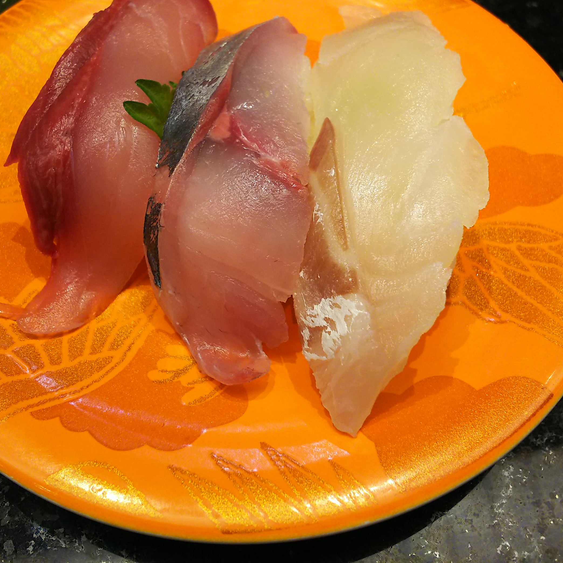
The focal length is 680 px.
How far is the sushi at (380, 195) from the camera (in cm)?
14.1
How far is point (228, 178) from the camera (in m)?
0.128
